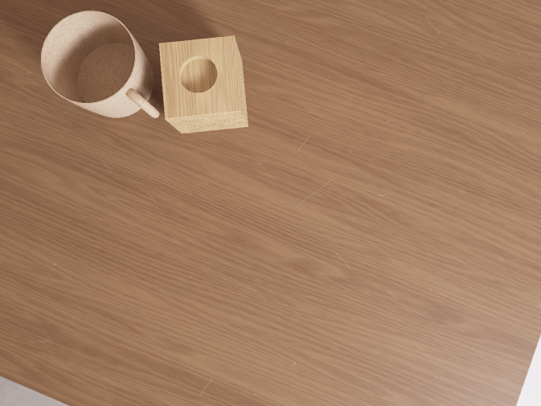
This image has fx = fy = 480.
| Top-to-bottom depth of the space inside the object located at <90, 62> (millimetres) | 72 |
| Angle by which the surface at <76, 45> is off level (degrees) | 86 |
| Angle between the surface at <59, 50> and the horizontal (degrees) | 87 |
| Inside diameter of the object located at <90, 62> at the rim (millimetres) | 96 |
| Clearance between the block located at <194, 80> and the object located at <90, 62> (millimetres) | 14 |
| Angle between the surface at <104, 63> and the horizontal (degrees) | 0 |
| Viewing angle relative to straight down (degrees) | 5 |
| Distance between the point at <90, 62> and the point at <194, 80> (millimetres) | 153 |
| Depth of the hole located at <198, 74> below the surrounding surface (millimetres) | 9 |
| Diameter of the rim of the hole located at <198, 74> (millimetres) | 39 |
